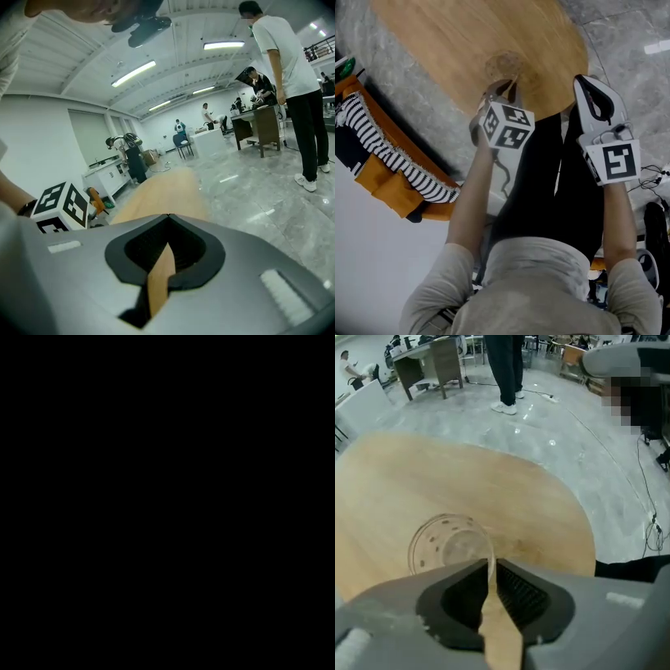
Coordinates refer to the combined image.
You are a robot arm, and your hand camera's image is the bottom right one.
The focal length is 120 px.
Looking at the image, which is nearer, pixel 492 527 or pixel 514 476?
pixel 492 527

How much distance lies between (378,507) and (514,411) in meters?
1.308

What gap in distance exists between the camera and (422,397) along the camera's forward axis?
128.2 centimetres

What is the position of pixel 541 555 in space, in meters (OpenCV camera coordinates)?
(0.065, 0.087, 0.193)

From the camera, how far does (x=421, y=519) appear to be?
7.81 inches

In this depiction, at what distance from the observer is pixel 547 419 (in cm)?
106.7

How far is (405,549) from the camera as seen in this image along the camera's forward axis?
17.5 cm

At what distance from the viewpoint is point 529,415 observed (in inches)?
42.10

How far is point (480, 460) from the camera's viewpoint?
25.2cm

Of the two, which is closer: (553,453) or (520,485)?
(520,485)

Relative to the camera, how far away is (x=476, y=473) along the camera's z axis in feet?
0.788

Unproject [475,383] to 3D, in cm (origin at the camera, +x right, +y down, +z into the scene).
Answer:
(-38.3, -184.3, 141.4)

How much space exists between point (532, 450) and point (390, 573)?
100.4cm

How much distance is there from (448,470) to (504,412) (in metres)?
1.183

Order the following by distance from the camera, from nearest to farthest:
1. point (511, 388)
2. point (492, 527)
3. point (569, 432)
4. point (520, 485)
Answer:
point (492, 527) → point (520, 485) → point (511, 388) → point (569, 432)

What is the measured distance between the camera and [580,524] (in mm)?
213

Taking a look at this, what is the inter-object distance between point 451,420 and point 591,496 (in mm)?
1384
